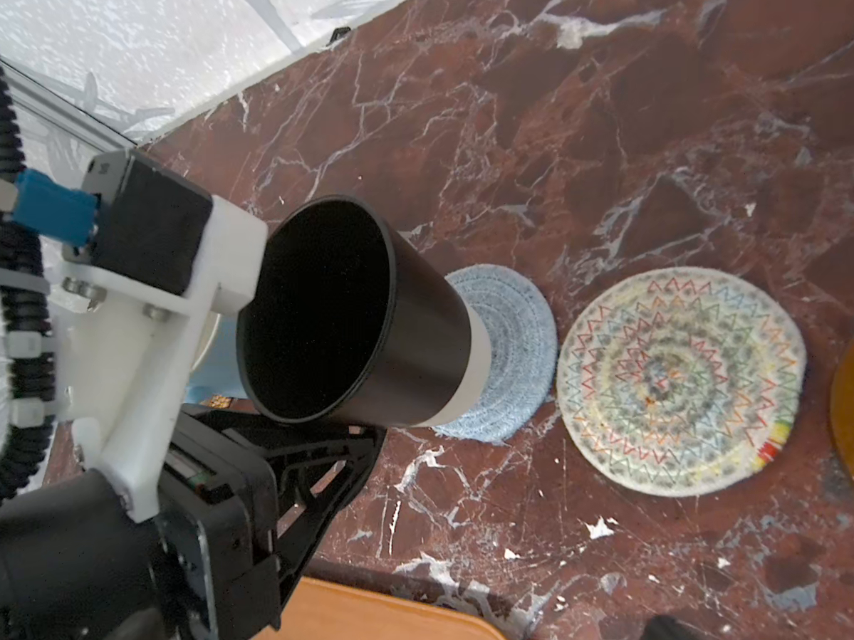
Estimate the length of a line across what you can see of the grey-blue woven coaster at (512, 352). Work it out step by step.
Real size ≈ 10.2 cm
Edge pixels: (487, 442), (507, 267)
Size in the image = sqrt((507 - 487)^2 + (442 - 267)^2) = 176 px
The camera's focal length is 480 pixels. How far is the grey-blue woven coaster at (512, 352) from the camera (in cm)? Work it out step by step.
Distance from the camera = focal length * real size / size in the image = 480 * 10.2 / 176 = 27.8 cm
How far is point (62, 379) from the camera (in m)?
0.132
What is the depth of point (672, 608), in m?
0.218
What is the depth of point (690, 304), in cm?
23.6
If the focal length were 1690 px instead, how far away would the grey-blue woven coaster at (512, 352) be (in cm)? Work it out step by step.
Distance from the camera = focal length * real size / size in the image = 1690 * 10.2 / 176 = 97.9 cm
